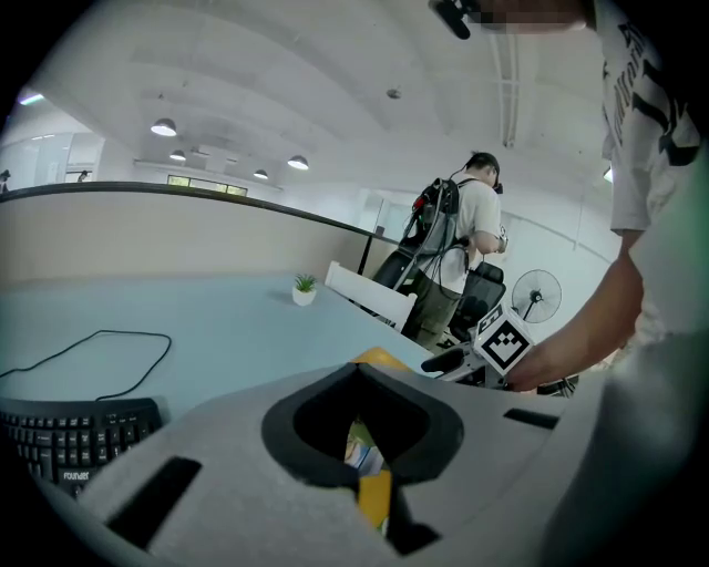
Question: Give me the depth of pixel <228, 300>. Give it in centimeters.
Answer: Roughly 37.2 centimeters.

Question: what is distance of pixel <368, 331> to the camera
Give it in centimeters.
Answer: Roughly 45.1 centimeters.

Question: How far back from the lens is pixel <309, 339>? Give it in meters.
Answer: Roughly 0.348 meters.

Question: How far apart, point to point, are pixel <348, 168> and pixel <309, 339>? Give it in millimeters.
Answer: Roughly 5217 millimeters.

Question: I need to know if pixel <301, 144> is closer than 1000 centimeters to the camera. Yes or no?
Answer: Yes.

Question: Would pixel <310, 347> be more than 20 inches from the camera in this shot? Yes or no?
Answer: No.

